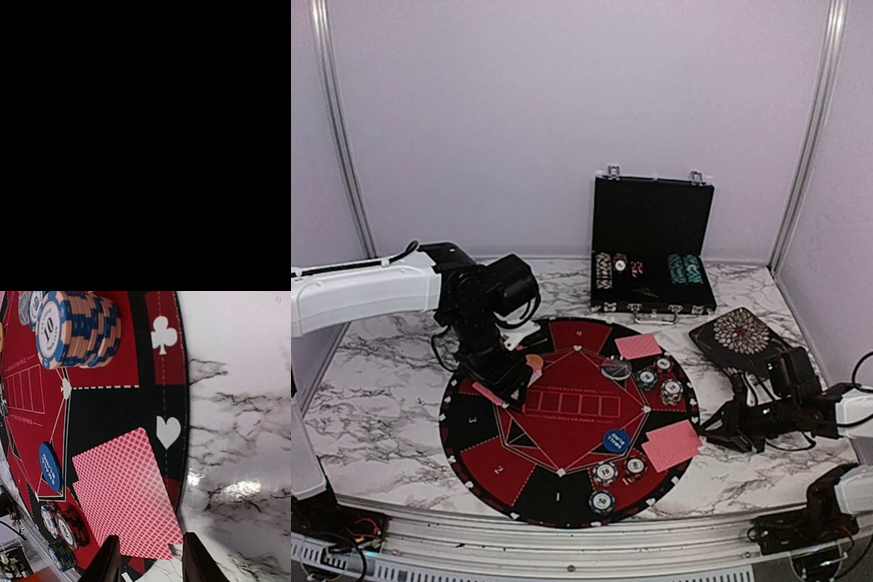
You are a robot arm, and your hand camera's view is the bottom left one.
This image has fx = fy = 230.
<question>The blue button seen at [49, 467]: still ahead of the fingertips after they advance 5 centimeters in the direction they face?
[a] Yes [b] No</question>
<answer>[a]</answer>
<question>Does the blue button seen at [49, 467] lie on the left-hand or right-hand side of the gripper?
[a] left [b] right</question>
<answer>[a]</answer>
